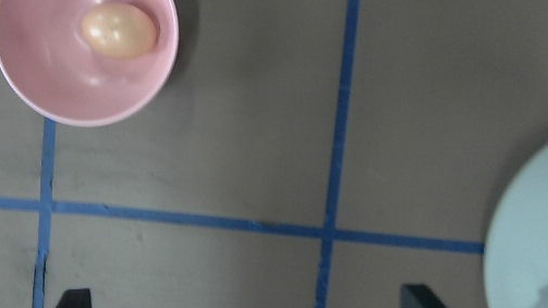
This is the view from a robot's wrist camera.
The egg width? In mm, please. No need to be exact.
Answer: roughly 59 mm
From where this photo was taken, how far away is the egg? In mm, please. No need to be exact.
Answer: roughly 377 mm
